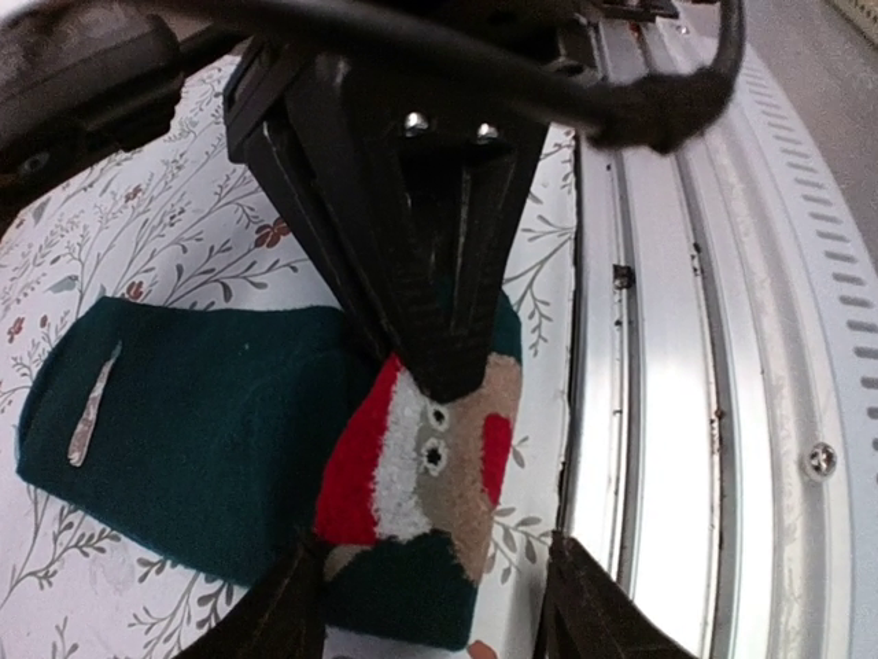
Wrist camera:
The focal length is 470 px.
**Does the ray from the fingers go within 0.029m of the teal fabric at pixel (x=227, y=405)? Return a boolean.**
false

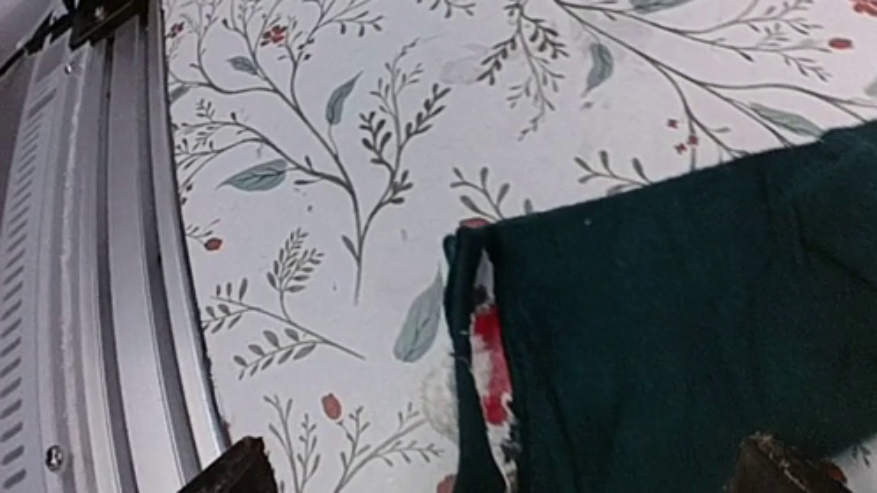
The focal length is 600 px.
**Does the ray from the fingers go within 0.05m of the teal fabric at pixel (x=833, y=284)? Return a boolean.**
false

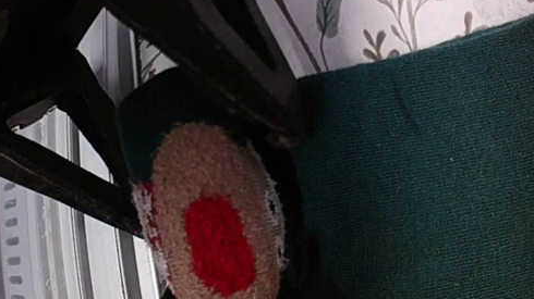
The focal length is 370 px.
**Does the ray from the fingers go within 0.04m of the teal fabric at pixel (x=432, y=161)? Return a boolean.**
false

